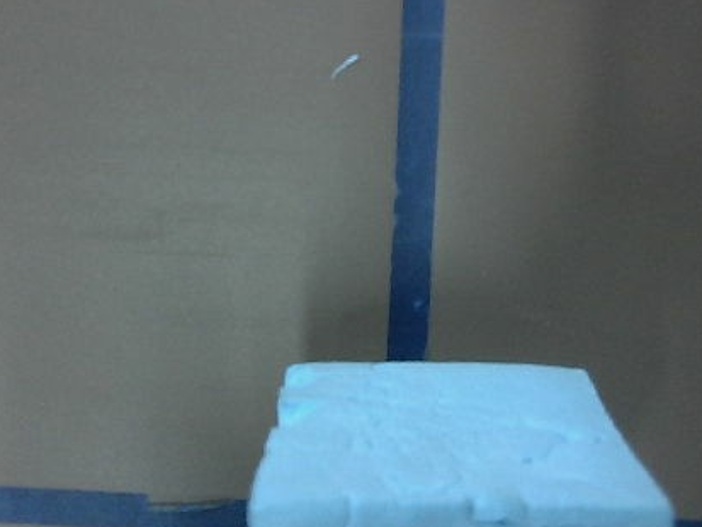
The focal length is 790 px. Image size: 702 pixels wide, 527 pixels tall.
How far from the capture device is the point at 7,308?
0.659 feet

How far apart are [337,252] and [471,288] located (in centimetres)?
3.4

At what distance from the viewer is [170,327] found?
0.200 meters

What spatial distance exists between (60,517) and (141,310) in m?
0.060

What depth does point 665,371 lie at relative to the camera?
19.5cm

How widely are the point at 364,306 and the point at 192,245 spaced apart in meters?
0.045

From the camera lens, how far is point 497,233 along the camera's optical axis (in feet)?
0.628

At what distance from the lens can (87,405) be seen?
204 mm

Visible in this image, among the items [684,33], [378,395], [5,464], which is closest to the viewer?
[378,395]

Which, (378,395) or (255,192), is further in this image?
(255,192)

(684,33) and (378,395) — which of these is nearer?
(378,395)

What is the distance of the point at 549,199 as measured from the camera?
0.189 m

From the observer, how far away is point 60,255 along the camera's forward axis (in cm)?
19.8

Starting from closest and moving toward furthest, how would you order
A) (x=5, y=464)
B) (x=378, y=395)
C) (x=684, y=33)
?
(x=378, y=395) < (x=684, y=33) < (x=5, y=464)

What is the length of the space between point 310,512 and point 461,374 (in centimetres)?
5.0

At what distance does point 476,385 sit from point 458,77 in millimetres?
76

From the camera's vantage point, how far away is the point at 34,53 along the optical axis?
19.0 cm

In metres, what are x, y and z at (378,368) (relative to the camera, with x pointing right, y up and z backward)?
(0.005, -0.021, -0.157)

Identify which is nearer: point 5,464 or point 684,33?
point 684,33

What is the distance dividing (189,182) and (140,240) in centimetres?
1.9

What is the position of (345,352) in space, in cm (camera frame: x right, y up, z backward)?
(-0.1, -2.2, -19.8)

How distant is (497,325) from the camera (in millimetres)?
195

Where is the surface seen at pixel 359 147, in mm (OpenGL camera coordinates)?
(2, 28, -190)
